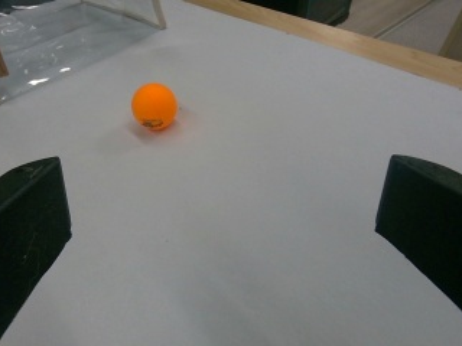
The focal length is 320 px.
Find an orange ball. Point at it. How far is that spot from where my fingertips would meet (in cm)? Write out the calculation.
Where the fingertips would meet: pixel (224, 191), depth ≈ 11.2 cm
Orange ball: pixel (155, 103), depth ≈ 26.5 cm
Ahead = object depth − fingertip depth = 26.5 − 11.2 = 15.3 cm
Right of the fingertips ≈ -4.7 cm
Down from the fingertips ≈ -6.5 cm
Total distance = √(ahead² + right² + down²) = √(15.3² + (-4.7)² + (-6.5)²) = 17.3 cm
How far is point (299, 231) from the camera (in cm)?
20.7
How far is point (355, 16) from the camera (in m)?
2.089
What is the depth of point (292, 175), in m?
0.241
